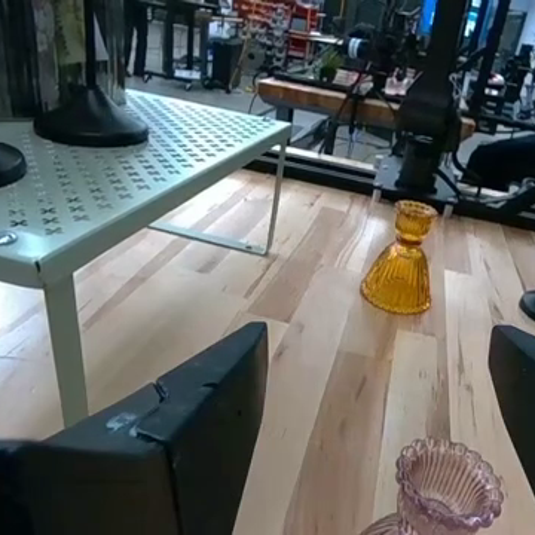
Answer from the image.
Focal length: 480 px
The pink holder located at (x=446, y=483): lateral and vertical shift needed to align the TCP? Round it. right 1 inch / down 3 inches
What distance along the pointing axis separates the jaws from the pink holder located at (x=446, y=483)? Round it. 2 inches
